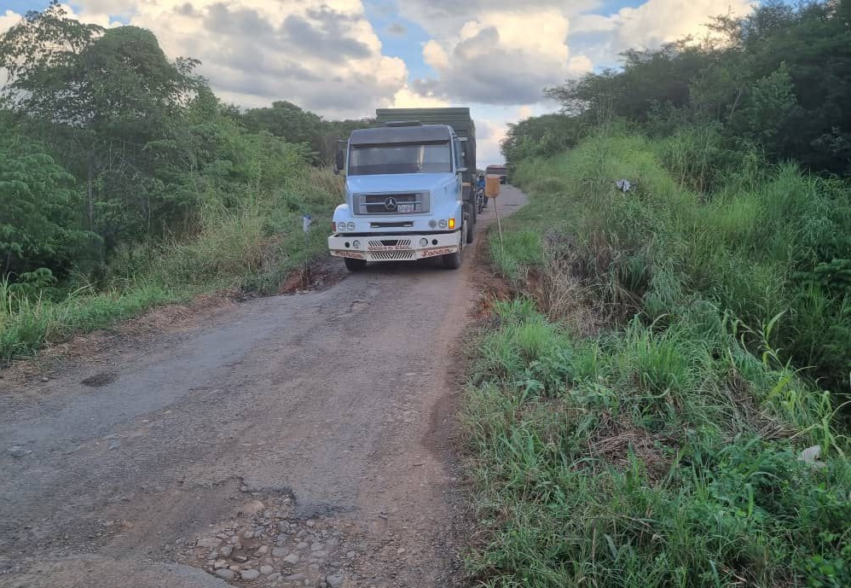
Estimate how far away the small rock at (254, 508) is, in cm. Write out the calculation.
Edges: (240, 512), (264, 504)
Physical size ≈ 15.6 cm
Size in the image = √((264 - 240)² + (512 - 504)²) = 25 px
Focal length ≈ 600 px
Distance from the camera = focal length × physical size / size in the image = 600 × 15.6 / 25 = 374.4 cm
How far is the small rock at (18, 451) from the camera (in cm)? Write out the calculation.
Edges: (7, 451), (31, 451)
Physical size ≈ 18.5 cm
Size in the image = 31 - 7 = 24 px
Distance from the camera = focal length × physical size / size in the image = 600 × 18.5 / 24 = 462.5 cm
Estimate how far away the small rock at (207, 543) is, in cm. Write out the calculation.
Edges: (197, 540), (219, 545)
Physical size ≈ 12.9 cm
Size in the image = √((219 - 197)² + (545 - 540)²) = 23 px
Distance from the camera = focal length × physical size / size in the image = 600 × 12.9 / 23 = 336.5 cm
